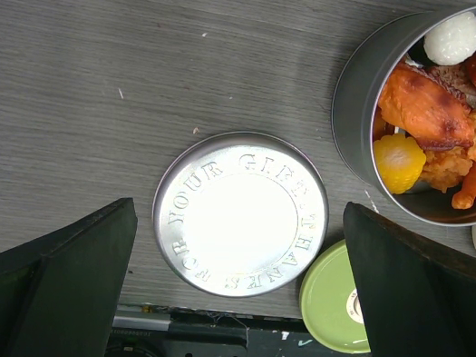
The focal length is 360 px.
Q: How far is the green lid near x=329, y=301 from me, looking through this camera (mm)?
A: 295
Q: would the steel lid near x=240, y=206 be more than 200 millimeters across
A: no
